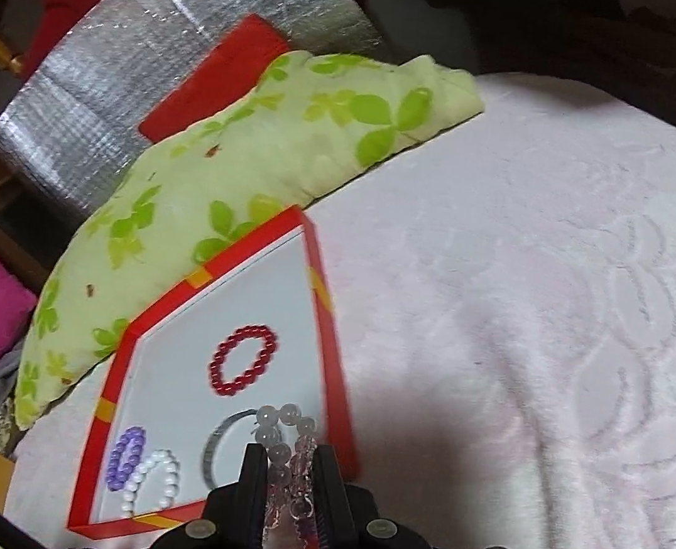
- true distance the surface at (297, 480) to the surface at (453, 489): 85 mm
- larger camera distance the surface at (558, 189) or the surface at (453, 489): the surface at (558, 189)
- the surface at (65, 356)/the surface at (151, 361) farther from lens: the surface at (65, 356)
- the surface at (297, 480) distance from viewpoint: 109 mm
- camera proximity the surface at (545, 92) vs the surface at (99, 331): the surface at (545, 92)
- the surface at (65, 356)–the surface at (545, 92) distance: 739 mm
